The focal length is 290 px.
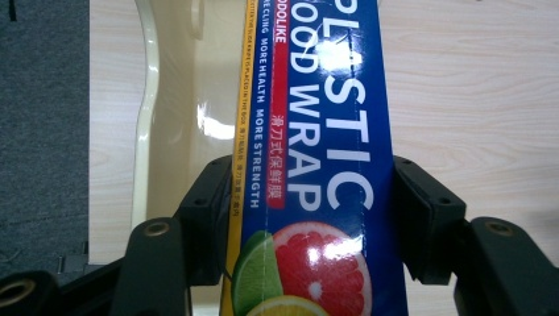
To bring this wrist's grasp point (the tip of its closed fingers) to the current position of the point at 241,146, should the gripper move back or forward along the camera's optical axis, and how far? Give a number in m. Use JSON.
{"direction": "back", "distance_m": 0.023}

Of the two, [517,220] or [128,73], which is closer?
[128,73]

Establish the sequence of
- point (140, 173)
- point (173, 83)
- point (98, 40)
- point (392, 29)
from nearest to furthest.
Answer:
point (140, 173)
point (173, 83)
point (98, 40)
point (392, 29)

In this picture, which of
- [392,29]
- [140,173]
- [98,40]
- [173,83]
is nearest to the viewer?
[140,173]

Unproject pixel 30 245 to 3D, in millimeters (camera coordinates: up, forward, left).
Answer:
(-290, 941, 824)

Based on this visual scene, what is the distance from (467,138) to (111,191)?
50.1 centimetres

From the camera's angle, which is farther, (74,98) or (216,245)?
(74,98)

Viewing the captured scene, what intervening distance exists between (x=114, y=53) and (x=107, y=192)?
172 millimetres

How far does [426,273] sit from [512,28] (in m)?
0.546

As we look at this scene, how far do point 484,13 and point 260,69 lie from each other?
19.86 inches

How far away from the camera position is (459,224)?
7.4 cm

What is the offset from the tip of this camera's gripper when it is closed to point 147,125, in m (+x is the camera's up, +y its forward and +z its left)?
(0.032, 0.099, 0.108)

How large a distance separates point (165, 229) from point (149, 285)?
0.018 metres

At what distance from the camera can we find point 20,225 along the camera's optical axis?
93.6cm

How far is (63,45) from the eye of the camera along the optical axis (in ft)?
3.120

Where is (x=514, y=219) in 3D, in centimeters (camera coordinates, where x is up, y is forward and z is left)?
(-9.5, 44.3, -36.7)

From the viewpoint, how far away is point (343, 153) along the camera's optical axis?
0.093 meters

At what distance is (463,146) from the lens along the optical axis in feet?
1.409

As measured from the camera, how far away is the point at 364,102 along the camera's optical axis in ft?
0.338

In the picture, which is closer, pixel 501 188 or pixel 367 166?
pixel 367 166

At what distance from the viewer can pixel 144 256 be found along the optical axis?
5.9 cm

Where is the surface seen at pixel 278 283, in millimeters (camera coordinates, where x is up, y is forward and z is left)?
(-34, 77, 0)

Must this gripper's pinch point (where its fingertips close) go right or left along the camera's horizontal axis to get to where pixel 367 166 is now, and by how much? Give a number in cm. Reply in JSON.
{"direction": "right", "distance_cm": 1.9}

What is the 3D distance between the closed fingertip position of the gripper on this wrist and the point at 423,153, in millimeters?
365

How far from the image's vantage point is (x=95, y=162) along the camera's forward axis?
1.129 ft

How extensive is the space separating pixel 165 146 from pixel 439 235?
23.0 cm

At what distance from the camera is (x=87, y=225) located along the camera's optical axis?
3.162 ft
